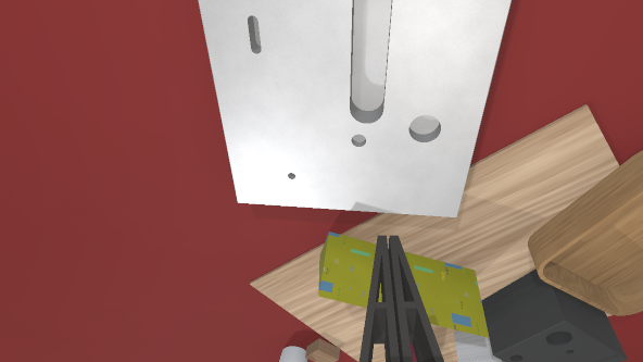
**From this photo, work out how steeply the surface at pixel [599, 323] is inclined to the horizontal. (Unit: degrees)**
90 deg

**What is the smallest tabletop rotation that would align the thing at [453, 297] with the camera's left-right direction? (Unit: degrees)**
14 deg

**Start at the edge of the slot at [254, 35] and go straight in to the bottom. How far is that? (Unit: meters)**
0.012 meters

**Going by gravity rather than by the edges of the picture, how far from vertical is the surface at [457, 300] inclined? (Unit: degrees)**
0 deg

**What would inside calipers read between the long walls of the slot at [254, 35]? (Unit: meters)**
0.006 meters

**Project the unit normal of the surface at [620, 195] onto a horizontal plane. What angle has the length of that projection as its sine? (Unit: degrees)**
90 deg

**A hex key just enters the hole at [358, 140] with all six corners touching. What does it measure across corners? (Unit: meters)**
0.010 meters

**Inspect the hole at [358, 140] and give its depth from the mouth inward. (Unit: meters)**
0.006 meters

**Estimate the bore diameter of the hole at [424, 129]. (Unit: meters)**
0.021 meters

